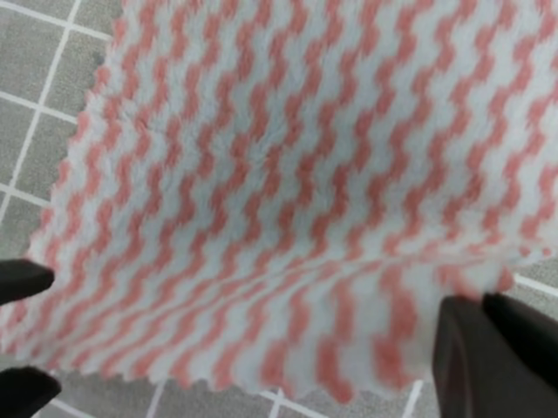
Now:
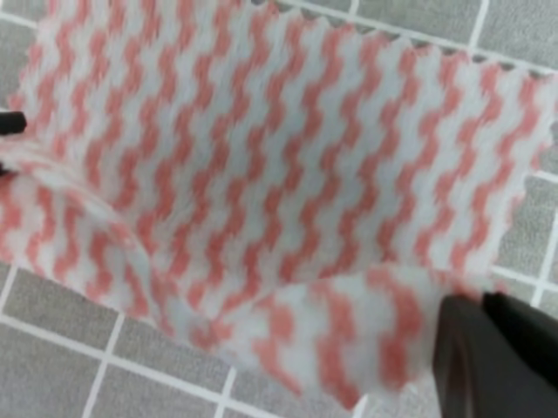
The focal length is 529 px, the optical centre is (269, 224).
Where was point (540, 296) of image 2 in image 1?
out of view
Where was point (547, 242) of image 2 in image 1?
out of view
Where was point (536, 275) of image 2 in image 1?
out of view
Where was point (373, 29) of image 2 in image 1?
out of view
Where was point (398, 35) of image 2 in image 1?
out of view
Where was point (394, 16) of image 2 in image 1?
out of view
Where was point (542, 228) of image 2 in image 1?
out of view
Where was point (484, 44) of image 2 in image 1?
out of view
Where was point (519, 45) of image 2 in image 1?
out of view
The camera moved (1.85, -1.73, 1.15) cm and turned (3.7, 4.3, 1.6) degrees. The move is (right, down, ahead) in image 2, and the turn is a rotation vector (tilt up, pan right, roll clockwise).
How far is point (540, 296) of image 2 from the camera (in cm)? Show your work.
Same point in image 1: out of view, so can't triangulate
Depth ≈ 19.9 cm
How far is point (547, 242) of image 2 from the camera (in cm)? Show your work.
Same point in image 1: out of view, so can't triangulate
Depth ≈ 20.1 cm
